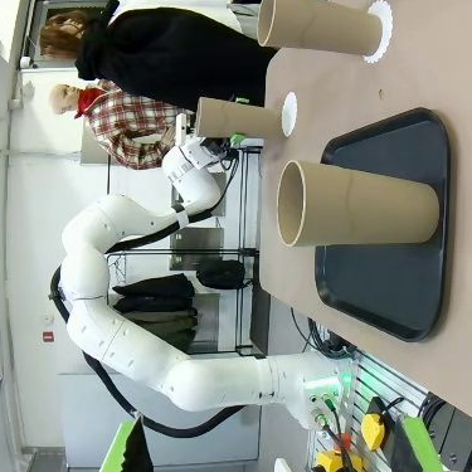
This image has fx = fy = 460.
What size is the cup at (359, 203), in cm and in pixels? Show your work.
True size ≈ 17.3 cm
Edges: (277, 203), (438, 203)
Size in pixels = 438 − 277 = 161 px
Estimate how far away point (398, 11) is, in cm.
48.7
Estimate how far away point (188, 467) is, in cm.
453.1
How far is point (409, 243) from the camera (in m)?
0.512
